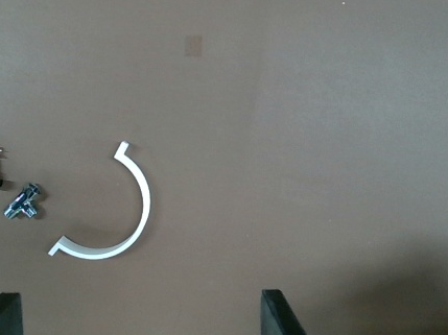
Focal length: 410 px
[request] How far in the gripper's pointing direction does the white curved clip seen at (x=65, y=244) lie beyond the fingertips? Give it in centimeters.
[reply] 41.1 cm.
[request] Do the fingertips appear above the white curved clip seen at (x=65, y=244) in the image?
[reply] No.
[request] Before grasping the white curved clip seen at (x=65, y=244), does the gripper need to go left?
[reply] Yes.
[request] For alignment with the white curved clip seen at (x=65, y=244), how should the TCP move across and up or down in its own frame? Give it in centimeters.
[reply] 14.1 cm left, then 11.5 cm down.
